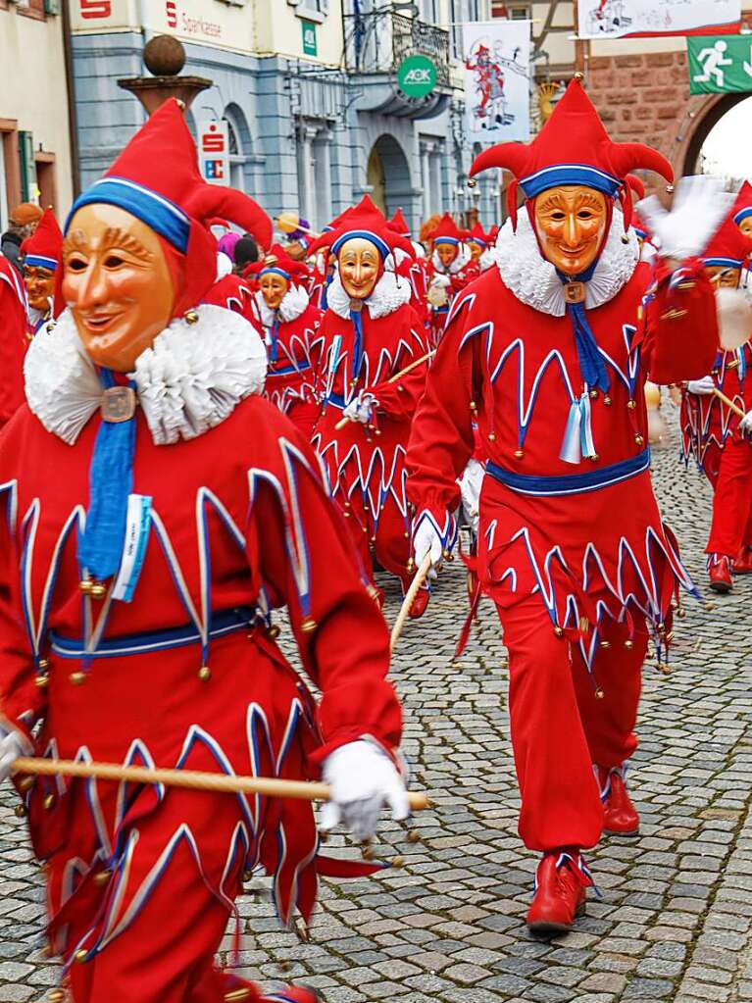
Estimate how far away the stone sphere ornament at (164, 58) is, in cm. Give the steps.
Opposite edges: (142, 55), (186, 55)
Physical size ≈ 25.9 cm
Size in the image = 186 - 142 = 44 px
Focal length ≈ 1770 px
Distance = focal length * physical size / size in the image = 1770 * 25.9 / 44 = 1041.9 cm
